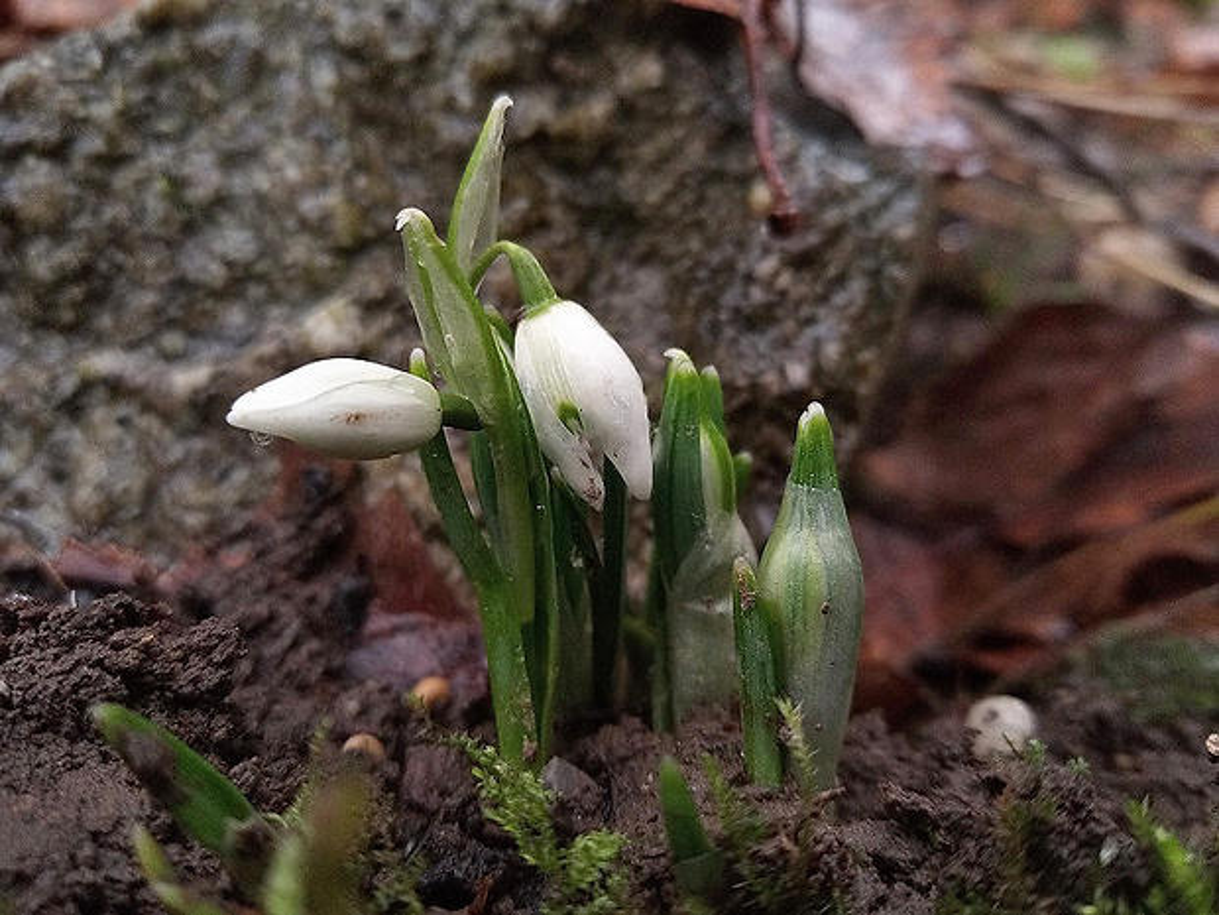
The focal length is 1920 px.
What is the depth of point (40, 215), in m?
0.246
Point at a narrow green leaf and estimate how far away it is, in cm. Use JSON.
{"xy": [755, 681], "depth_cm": 18.9}
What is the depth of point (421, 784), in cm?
19.7
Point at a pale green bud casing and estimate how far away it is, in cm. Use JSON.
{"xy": [816, 593], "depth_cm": 18.9}
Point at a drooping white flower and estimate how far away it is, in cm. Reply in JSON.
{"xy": [343, 408], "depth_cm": 17.6}
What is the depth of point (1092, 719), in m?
0.227
